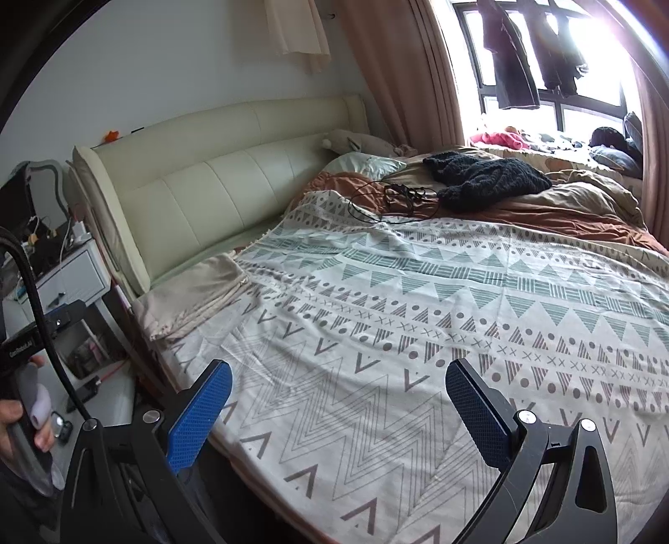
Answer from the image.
[request] What is the direct line distance between the dark knitted garment located at (x=485, y=176) and the large white patterned blanket located at (x=439, y=318)?
[reply] Just about 0.745 meters.
[request] Along the viewing direction, how far away is the folded beige cloth located at (x=197, y=293)?
[reply] It's roughly 0.614 meters from the lens.
[request] The large white patterned blanket located at (x=439, y=318) is it farther from camera than the point at (x=332, y=68)? Reply YES or NO.
[reply] NO
[request] please estimate depth for the dark knitted garment located at (x=485, y=176)
[reply] Maybe 0.826 meters.
